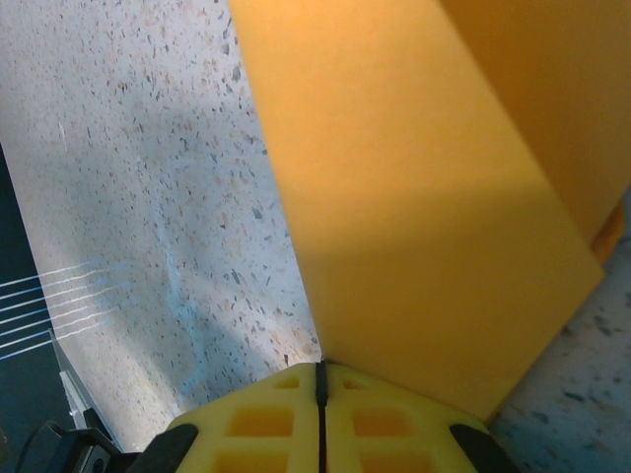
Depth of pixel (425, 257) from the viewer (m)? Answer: Maybe 0.065 m.
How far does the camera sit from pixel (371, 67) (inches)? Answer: Somewhere near 2.5 in.
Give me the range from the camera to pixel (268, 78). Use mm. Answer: Its depth is about 82 mm.
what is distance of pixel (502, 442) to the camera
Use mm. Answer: Its depth is about 66 mm.
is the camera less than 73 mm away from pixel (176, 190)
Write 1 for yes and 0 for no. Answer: 0
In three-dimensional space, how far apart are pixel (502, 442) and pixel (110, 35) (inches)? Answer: It's about 7.0 in.
